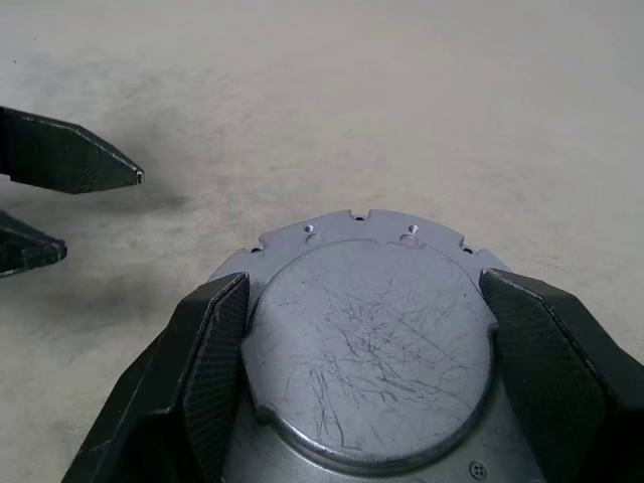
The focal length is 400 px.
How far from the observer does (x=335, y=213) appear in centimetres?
12.4

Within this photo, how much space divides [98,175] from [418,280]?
0.372 ft

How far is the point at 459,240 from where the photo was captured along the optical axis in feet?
0.377

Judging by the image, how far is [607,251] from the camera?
0.447ft

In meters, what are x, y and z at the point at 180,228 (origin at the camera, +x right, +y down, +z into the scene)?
(-0.052, -0.006, 0.149)

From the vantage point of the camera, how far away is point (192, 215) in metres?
0.154

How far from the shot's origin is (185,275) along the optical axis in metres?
0.135

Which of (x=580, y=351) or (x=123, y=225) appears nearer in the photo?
(x=580, y=351)

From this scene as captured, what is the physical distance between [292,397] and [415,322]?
0.033 m

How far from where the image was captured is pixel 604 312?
0.400 ft

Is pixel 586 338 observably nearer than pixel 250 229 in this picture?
Yes

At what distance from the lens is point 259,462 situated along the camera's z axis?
77 mm

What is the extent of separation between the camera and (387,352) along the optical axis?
87 mm

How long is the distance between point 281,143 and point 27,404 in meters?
0.137

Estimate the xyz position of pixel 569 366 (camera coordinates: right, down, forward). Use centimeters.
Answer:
(4.1, 2.0, 6.5)

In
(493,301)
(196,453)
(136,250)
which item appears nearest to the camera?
(196,453)

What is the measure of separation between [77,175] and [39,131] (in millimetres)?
20

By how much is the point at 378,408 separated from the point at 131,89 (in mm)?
234

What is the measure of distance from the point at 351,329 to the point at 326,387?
15 mm

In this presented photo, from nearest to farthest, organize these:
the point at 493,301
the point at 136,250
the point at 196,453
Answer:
the point at 196,453
the point at 493,301
the point at 136,250

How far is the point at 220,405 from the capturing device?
75 millimetres

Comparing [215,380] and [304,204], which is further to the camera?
[304,204]

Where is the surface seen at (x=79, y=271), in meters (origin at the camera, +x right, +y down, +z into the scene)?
(-0.083, 0.010, 0.137)
